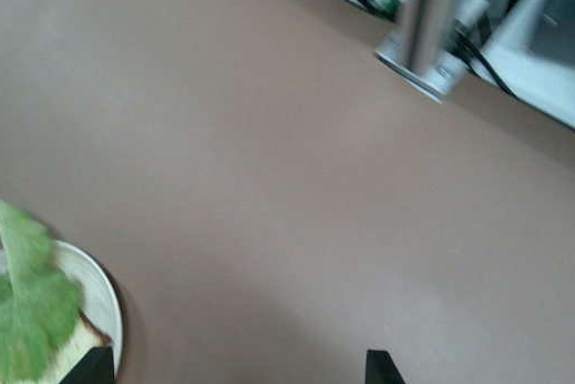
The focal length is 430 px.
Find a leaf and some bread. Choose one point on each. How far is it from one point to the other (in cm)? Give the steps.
Leaf: at (27, 317), depth ≈ 41.1 cm
Bread: at (88, 335), depth ≈ 40.2 cm
Gap across the image ≈ 6.5 cm
Depth gap = 41.1 - 40.2 = 0.9 cm
Total distance = sqrt(gap across the image^2 + depth gap^2) = sqrt(6.5^2 + 0.9^2) = 6.6 cm
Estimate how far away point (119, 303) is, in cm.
42.4
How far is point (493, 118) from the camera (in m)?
0.408
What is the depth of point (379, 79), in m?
0.440
